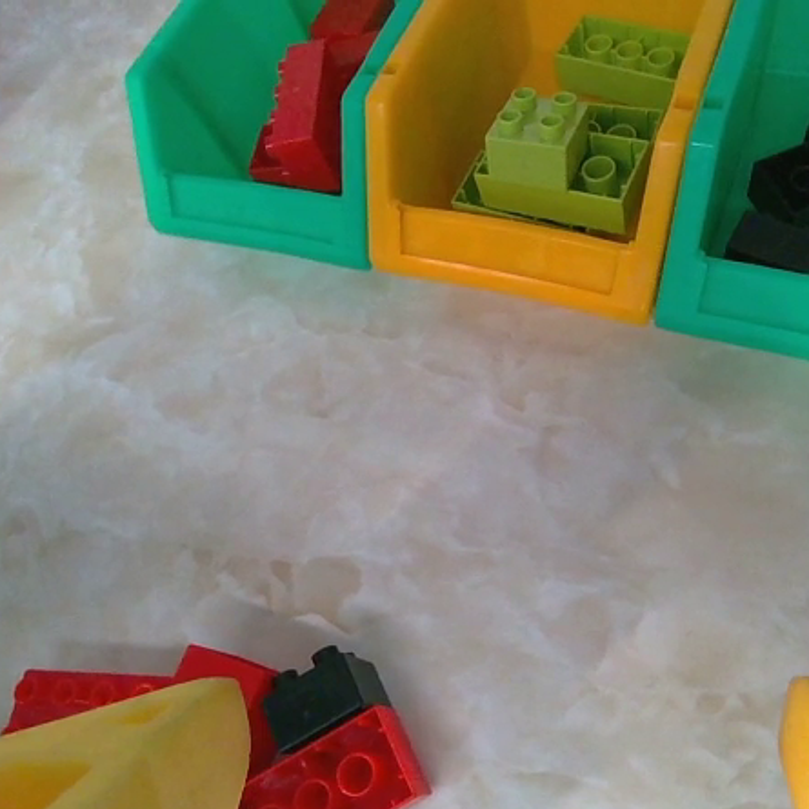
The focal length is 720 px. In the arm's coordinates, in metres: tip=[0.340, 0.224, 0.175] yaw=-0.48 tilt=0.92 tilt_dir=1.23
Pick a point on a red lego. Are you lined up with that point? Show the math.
Red lego: pixel (320, 791)
Going straight down, the gripper lands at: (605, 763)
Gap right in the image ≈ -0.090 m
Gap up in the image ≈ -0.009 m
Image right, in the arm's axes = (cos(yaw), sin(yaw)) = (cos(-0.48), sin(-0.48)) = (0.887, -0.462)
Image up, in the arm's axes = (-sin(yaw), cos(yaw)) = (0.462, 0.887)
Move = gap right × image right + gap up × image up = -0.090 × (0.887, -0.462) + (-0.009) × (0.462, 0.887) = (-0.084, 0.034) m
New position = tip + move = (0.340, 0.224) + (-0.084, 0.034) = (0.256, 0.258) m
Distance to move = √((-0.084)² + 0.034²) = 0.091 m
Lined up (within 0.02 m)? 0.091 ≥ 0.02, so no
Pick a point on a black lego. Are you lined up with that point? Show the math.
Black lego: pixel (320, 697)
Going straight down, the gripper lands at: (605, 763)
Gap right in the image ≈ -0.088 m
Gap up in the image ≈ 0.020 m
Image right, in the arm's axes = (cos(yaw), sin(yaw)) = (cos(-0.48), sin(-0.48)) = (0.887, -0.462)
Image up, in the arm's axes = (-sin(yaw), cos(yaw)) = (0.462, 0.887)
Move = gap right × image right + gap up × image up = -0.088 × (0.887, -0.462) + 0.020 × (0.462, 0.887) = (-0.069, 0.058) m
New position = tip + move = (0.340, 0.224) + (-0.069, 0.058) = (0.271, 0.282) m
Distance to move = √((-0.069)² + 0.058²) = 0.090 m
Lined up (within 0.02 m)? 0.090 ≥ 0.02, so no
